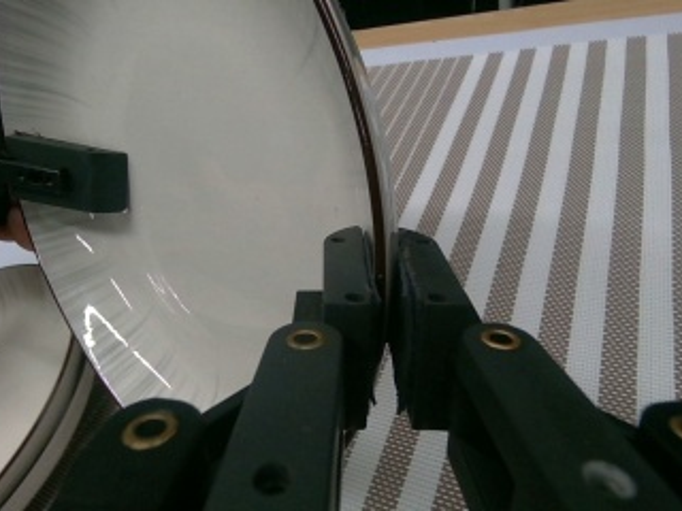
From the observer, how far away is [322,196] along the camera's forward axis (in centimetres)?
12.5

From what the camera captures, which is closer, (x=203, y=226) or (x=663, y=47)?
(x=203, y=226)

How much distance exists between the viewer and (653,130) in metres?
0.242

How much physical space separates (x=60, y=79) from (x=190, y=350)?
110 millimetres

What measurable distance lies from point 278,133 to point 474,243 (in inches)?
5.08

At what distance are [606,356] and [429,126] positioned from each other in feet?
0.615

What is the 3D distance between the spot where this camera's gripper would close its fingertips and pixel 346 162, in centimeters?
3.0

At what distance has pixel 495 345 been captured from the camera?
6.8cm

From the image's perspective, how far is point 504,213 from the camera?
0.233 metres

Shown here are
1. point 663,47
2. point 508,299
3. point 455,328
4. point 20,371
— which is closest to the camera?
point 455,328

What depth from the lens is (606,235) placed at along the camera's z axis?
0.676 ft

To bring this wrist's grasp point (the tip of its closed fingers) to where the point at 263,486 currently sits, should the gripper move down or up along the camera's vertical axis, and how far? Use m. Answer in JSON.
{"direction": "down", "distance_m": 0.018}

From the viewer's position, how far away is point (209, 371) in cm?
16.6

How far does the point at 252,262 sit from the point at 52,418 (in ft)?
0.369

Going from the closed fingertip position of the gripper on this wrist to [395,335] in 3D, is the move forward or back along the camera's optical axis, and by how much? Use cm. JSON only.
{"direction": "back", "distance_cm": 2.3}

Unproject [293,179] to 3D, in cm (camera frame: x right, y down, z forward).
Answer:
(-1.4, -2.2, 13.2)

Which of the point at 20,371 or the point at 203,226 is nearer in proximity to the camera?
the point at 203,226

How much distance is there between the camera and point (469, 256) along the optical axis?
0.221m

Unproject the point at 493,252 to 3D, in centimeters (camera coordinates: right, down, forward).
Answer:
(7.2, -0.2, 21.8)

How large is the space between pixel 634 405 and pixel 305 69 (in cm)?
15.0

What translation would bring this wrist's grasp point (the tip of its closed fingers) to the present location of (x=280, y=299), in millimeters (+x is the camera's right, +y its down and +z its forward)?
(-27, 7, 34)

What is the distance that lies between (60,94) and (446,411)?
176 mm

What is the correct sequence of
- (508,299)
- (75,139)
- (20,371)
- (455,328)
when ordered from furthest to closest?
(20,371)
(508,299)
(75,139)
(455,328)

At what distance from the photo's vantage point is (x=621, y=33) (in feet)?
1.034

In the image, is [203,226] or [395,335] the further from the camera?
[203,226]

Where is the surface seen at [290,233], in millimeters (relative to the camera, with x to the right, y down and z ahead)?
(-15, -7, 139)

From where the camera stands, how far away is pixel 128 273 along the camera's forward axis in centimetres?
18.3
